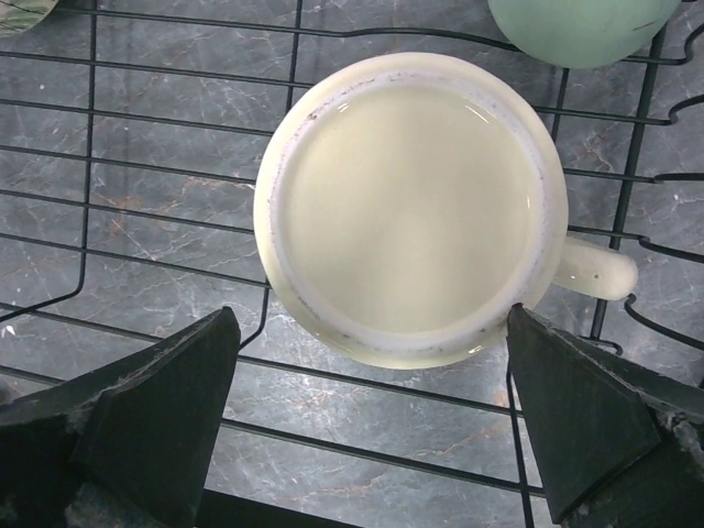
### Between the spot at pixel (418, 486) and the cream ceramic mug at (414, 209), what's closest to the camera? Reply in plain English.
Going with the cream ceramic mug at (414, 209).

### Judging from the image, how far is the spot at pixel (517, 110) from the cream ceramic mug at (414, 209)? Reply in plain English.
Roughly 4.2cm.

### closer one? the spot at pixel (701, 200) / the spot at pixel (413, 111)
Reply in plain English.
The spot at pixel (413, 111) is in front.

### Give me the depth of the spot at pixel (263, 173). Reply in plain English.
Roughly 15.1cm.

